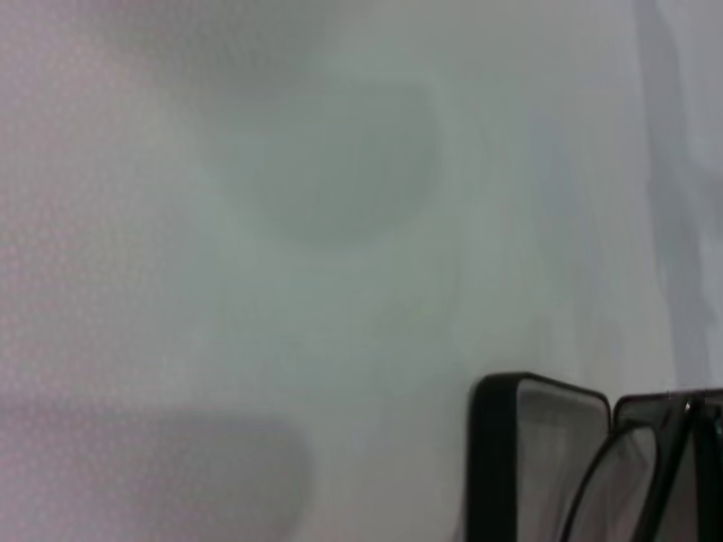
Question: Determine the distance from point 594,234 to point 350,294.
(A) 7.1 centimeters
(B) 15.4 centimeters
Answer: (B) 15.4 centimeters

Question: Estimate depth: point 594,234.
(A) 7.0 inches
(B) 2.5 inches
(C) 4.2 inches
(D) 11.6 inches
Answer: (D) 11.6 inches

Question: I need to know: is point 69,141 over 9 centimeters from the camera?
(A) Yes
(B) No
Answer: (A) Yes

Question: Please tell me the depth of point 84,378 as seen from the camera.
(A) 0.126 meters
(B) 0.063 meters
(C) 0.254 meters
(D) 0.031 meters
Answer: (A) 0.126 meters

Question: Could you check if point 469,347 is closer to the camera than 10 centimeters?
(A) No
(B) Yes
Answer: (A) No

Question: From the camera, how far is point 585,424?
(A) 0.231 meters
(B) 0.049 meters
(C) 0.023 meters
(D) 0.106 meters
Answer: (A) 0.231 meters

